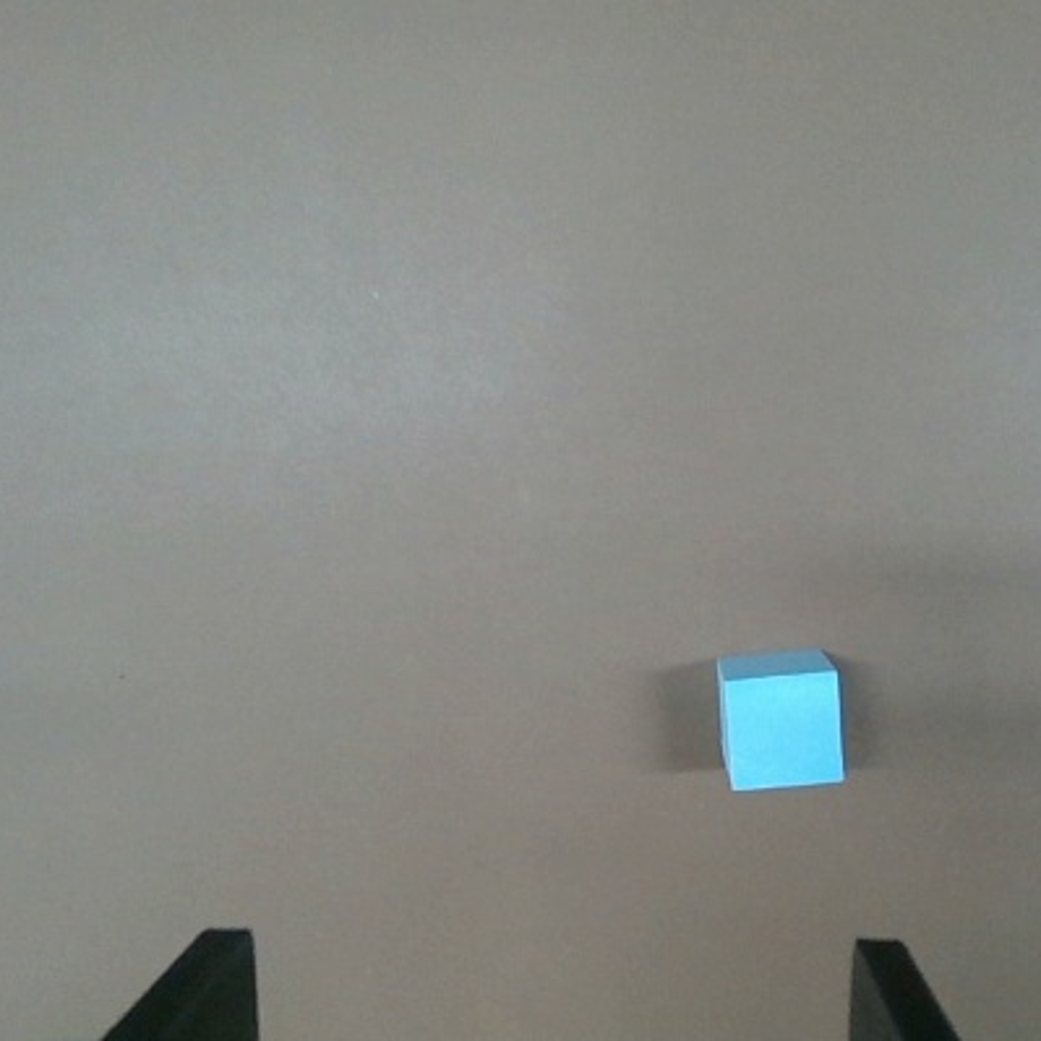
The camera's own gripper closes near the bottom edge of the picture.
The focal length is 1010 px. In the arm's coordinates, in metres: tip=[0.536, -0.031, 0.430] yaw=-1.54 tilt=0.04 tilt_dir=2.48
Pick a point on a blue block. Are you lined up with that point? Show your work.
Blue block: at (781, 724)
Spot straight below the gripper: (623, 628)
Gap right in the picture ≈ 0.086 m
Gap up in the picture ≈ -0.045 m
Picture right, in the arm's axes = (cos(yaw), sin(yaw)) = (cos(-1.54), sin(-1.54)) = (0.031, -1.000)
Picture up, in the arm's axes = (-sin(yaw), cos(yaw)) = (1.000, 0.031)
Move = gap right · picture right + gap up · picture up = 0.086 · (0.031, -1.000) + (-0.045) · (1.000, 0.031) = (-0.042, -0.087) m
Goal = tip + move = (0.536, -0.031) + (-0.042, -0.087) = (0.494, -0.118) m
Distance to move = √((-0.042)² + (-0.087)²) = 0.097 m
Lined up (within 0.02 m)? 0.097 ≥ 0.02, so no
